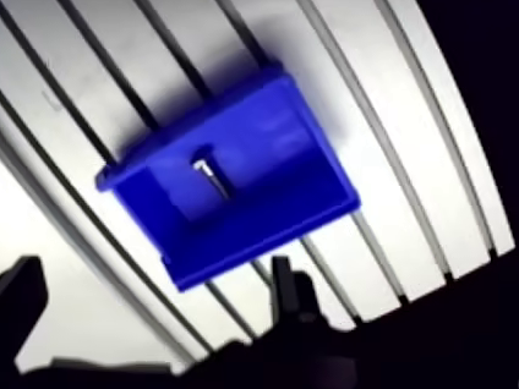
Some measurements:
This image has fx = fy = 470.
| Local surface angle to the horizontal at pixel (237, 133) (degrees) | 2 |
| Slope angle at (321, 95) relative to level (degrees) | 0 |
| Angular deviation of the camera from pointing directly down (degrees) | 25 |
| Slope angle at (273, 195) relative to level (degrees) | 82 |
